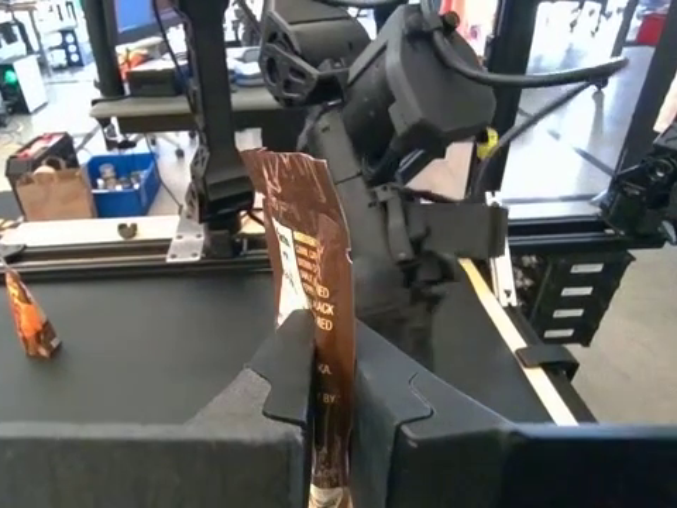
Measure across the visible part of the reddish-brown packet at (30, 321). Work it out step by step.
Actual span ≈ 11.5 cm
Edges: (5, 267), (47, 357)
Span in the image = √((47 - 5)² + (357 - 267)²) = 99 px
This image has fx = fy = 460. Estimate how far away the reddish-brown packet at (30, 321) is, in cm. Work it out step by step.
Distance = focal length · actual span / span in the image = 460 · 11.5 / 99 = 53.4 cm
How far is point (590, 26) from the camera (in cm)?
397.3
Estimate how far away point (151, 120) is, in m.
0.943
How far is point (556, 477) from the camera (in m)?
0.034
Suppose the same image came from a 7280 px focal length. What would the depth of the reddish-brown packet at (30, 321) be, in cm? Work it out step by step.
Distance = focal length · actual span / span in the image = 7280 · 11.5 / 99 = 845.7 cm
